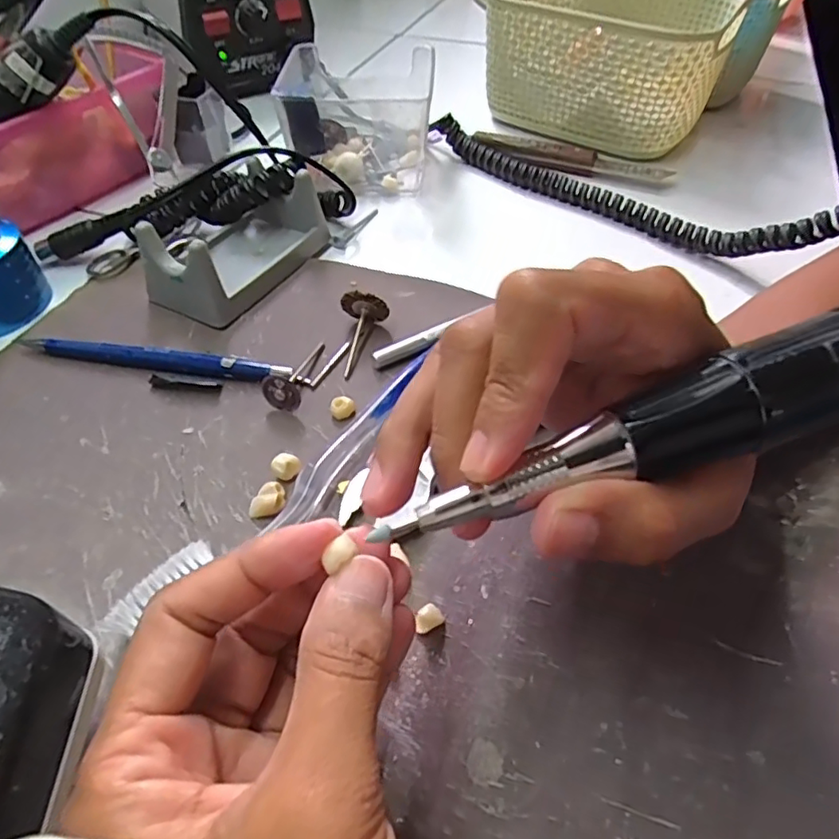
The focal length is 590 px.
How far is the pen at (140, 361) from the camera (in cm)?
27.5
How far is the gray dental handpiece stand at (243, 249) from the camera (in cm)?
31.9
